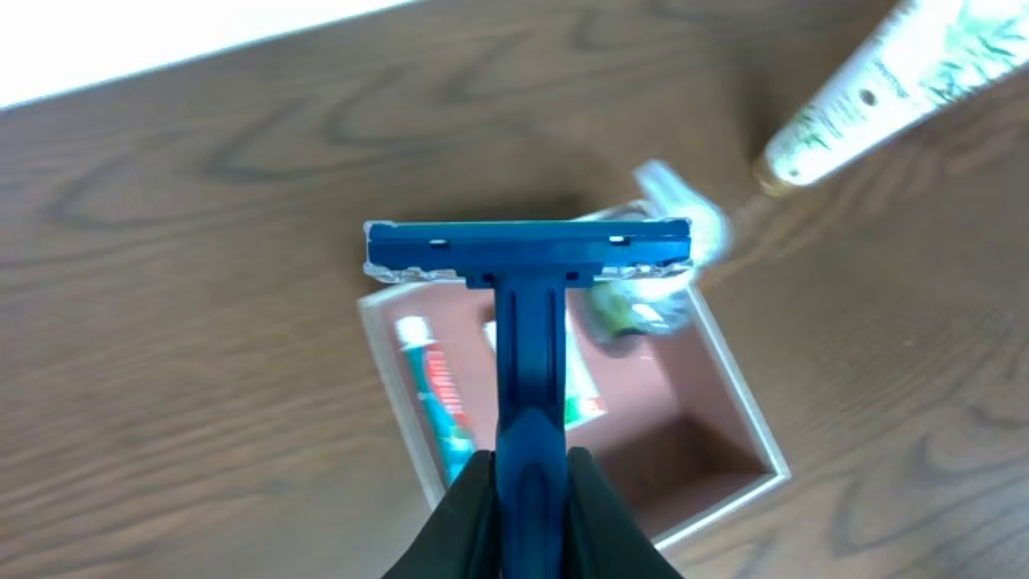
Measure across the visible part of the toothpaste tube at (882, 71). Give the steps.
Actual span ≈ 6.3 cm
Opposite edges: (866, 42), (912, 125)
Span in the image = √((912 − 866)² + (125 − 42)²) = 95 px
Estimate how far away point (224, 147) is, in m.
0.411
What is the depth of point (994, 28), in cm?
28.5
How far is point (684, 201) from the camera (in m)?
0.257
